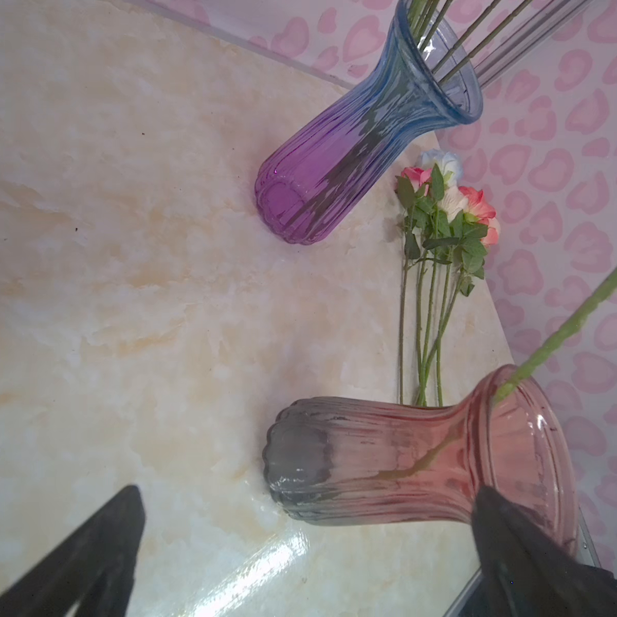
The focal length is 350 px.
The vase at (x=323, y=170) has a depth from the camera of 0.337 meters.
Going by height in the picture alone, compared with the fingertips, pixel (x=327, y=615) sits lower.
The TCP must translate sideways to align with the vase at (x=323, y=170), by 0.022 meters to the right.
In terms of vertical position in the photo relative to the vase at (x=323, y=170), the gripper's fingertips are further down.
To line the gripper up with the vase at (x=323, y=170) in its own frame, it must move 0.049 meters up.
